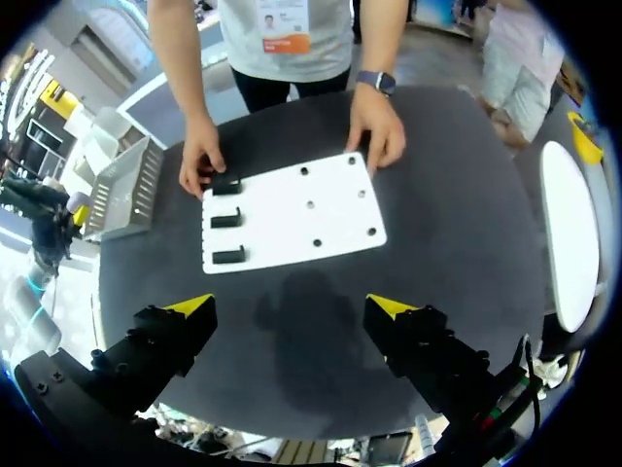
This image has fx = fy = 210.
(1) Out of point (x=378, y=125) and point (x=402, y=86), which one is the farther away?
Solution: That's point (x=402, y=86).
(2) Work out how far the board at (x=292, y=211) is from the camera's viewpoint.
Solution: Close to 316 millimetres.
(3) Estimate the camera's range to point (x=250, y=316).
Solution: Estimated at 291 millimetres.
